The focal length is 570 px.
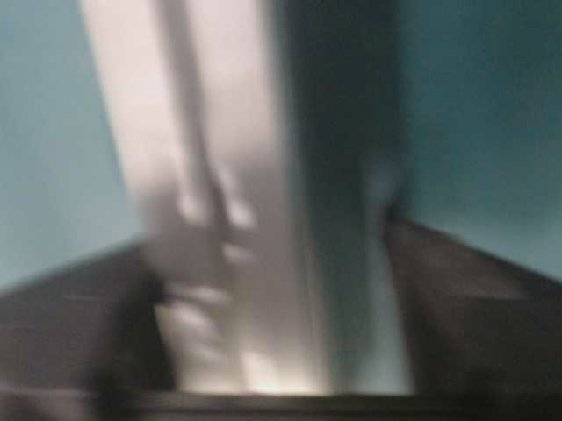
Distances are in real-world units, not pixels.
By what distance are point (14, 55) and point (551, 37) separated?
132mm

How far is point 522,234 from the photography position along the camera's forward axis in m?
0.159

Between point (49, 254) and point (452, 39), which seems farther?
point (49, 254)

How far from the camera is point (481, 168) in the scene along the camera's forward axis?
15.1 cm

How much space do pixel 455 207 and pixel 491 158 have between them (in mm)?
16

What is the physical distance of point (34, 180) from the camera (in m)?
0.158

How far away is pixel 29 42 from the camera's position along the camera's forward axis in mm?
142

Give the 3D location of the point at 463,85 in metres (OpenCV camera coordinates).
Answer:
(0.046, -0.033, 0.142)

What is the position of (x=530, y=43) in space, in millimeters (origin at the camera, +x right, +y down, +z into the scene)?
(61, -42, 137)

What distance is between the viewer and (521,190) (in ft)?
0.502

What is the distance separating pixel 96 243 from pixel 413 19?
105 millimetres

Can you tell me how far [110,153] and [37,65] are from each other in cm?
2.8

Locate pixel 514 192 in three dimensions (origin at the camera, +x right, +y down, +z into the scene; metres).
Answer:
(0.064, -0.007, 0.153)

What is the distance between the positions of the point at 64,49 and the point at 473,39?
0.329 ft

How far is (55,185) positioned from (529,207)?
13.0cm

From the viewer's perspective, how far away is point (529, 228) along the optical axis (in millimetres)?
158

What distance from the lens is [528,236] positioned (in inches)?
6.25

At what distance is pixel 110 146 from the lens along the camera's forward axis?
0.152 m

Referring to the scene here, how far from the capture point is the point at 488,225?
0.158m
